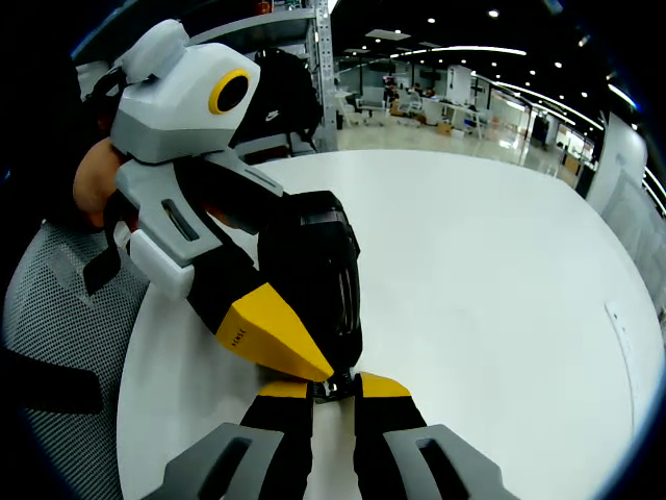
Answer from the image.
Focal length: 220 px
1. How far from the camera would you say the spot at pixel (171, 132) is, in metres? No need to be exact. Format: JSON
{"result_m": 0.06}
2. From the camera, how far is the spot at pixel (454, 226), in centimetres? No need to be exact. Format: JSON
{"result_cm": 23}
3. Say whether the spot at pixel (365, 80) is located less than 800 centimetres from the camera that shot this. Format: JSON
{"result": true}
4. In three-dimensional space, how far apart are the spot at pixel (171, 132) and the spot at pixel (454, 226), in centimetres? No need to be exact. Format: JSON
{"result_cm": 27}
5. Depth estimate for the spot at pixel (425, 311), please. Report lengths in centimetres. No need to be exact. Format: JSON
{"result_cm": 16}
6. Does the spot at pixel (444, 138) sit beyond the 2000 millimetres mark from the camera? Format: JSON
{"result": true}
